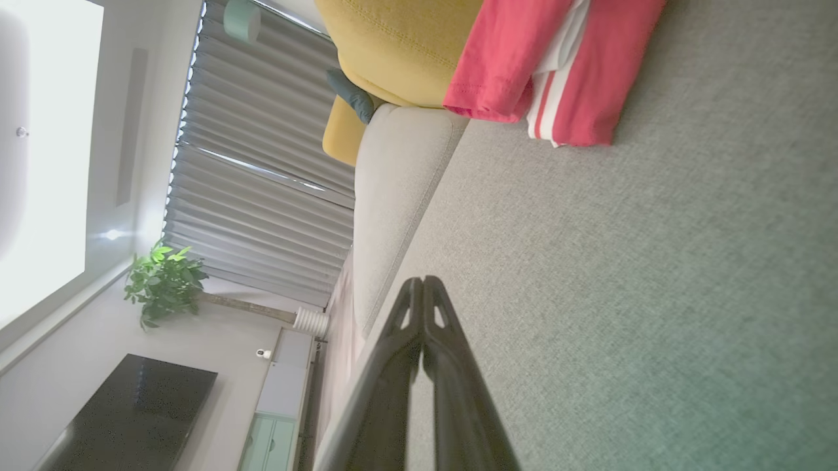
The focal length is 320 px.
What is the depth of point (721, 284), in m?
0.110
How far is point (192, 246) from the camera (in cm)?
381.6
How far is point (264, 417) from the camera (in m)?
2.371
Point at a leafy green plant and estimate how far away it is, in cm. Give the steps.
Pixel: (164, 286)
Opposite edges: (153, 247), (175, 313)
Apparent size = √((175 − 153)² + (313 − 247)²) = 70 px
Real size ≈ 69.5 cm
Depth = focal length × real size ÷ apparent size = 320 × 69.5 ÷ 70 = 317.7 cm
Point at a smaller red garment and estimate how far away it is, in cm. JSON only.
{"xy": [516, 25], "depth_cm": 18.5}
